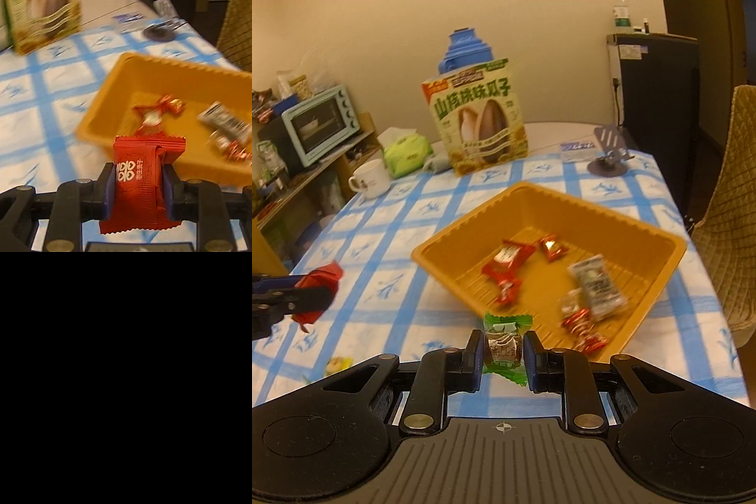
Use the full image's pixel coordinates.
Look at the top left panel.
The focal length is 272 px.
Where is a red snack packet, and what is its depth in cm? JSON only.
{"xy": [143, 175], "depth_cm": 12.9}
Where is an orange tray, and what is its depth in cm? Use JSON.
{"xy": [169, 66], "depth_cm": 45.0}
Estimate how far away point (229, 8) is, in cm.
96.5
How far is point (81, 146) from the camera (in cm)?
38.2
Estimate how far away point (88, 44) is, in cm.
61.8
